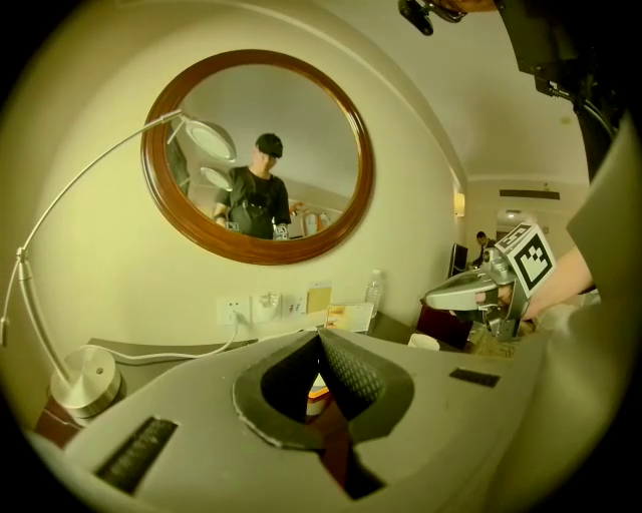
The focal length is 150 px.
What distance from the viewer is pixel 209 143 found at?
212 mm

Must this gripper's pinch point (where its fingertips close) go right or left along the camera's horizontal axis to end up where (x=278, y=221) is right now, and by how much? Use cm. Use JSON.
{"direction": "left", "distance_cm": 11.8}

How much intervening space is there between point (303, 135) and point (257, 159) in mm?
184

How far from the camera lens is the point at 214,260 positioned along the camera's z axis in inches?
13.65

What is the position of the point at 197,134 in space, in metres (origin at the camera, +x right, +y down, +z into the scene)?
(-0.219, -0.216, 0.188)

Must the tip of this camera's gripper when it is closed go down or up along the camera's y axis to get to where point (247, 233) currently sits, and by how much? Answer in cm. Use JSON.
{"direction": "up", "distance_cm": 10.2}

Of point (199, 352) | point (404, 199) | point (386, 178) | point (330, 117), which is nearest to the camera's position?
point (199, 352)

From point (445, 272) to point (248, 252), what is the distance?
2168mm

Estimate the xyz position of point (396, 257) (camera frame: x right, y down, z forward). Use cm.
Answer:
(44.8, 2.4, 79.4)

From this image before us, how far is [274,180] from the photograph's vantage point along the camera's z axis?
0.400 meters

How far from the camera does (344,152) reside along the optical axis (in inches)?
20.63

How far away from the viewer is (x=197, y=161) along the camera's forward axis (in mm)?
284

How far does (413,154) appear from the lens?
0.846 m

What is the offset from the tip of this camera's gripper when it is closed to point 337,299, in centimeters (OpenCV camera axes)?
(7.3, 13.2, 47.5)

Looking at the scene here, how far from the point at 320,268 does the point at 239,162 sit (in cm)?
41.1

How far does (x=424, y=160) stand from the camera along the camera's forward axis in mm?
963

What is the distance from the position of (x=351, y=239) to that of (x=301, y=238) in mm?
231

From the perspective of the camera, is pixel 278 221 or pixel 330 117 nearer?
pixel 278 221

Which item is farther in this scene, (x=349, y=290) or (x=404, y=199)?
(x=404, y=199)

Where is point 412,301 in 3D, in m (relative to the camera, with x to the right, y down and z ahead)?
(0.732, 0.371, 1.017)

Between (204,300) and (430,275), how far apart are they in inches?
62.55

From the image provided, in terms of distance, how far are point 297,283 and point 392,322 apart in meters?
0.457

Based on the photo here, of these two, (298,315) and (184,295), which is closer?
(184,295)

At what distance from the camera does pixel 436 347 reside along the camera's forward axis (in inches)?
11.50

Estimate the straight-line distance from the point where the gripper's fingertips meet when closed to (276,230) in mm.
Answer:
346

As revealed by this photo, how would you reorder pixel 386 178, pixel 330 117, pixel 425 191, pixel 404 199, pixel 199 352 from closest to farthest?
pixel 199 352 → pixel 330 117 → pixel 386 178 → pixel 404 199 → pixel 425 191

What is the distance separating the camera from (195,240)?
0.298m
